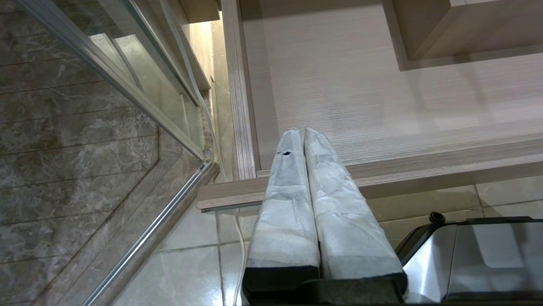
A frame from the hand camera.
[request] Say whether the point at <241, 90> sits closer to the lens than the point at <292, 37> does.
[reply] Yes.
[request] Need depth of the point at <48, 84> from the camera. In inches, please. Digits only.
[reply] 28.0
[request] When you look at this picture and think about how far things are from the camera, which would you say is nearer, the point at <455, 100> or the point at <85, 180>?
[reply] point at <455, 100>
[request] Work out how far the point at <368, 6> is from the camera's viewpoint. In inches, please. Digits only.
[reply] 18.9
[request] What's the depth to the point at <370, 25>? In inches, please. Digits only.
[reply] 18.6
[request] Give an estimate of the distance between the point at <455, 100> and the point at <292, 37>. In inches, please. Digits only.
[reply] 10.5
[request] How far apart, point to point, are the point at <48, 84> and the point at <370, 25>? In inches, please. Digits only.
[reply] 28.9
